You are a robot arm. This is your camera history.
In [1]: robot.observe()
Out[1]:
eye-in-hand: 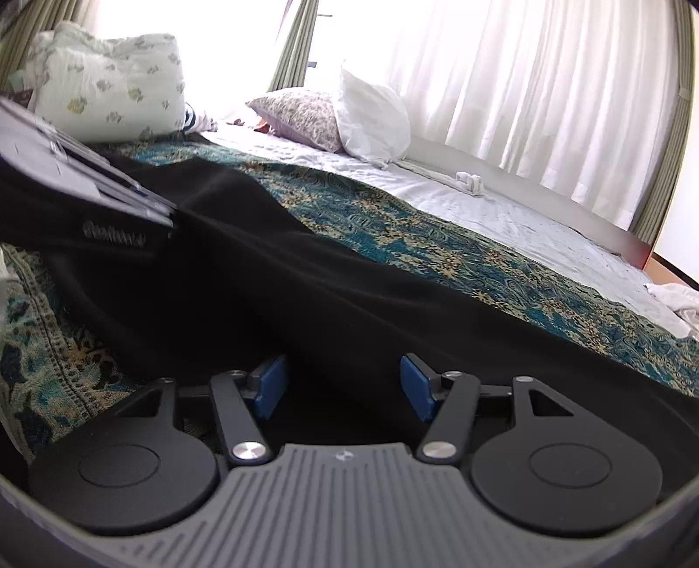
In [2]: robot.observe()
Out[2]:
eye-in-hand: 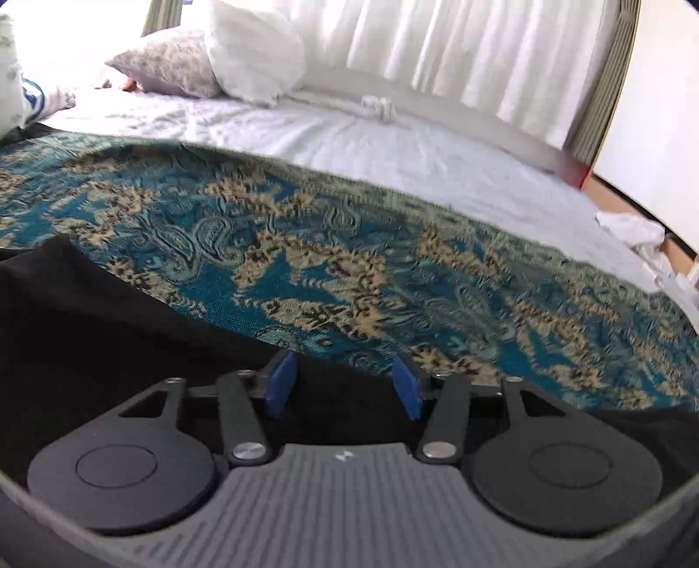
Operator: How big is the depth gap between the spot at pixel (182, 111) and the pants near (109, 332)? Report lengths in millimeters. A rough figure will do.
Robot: approximately 460mm
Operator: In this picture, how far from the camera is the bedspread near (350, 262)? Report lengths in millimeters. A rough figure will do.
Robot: approximately 274mm
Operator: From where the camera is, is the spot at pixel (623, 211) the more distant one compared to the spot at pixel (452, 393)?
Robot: yes
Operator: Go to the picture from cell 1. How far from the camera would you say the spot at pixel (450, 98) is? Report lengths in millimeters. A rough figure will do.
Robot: approximately 1470mm
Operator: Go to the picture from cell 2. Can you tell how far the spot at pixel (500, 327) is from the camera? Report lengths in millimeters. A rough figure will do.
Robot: approximately 259mm
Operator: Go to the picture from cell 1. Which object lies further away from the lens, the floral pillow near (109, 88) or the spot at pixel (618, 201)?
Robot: the spot at pixel (618, 201)
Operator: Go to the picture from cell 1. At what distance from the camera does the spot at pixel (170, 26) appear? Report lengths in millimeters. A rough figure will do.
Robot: approximately 1109mm
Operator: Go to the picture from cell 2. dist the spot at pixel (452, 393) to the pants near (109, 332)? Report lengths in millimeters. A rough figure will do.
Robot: approximately 151mm
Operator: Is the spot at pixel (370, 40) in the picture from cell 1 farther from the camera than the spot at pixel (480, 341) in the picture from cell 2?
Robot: yes
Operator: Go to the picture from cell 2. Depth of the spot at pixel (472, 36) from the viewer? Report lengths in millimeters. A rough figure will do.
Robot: approximately 1107mm
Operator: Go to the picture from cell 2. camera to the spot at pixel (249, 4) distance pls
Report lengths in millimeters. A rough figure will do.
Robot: approximately 1078mm
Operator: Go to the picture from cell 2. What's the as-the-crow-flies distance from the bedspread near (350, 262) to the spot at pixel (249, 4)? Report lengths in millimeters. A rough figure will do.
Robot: approximately 1566mm
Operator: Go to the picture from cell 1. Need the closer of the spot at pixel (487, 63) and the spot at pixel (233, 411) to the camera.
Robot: the spot at pixel (233, 411)
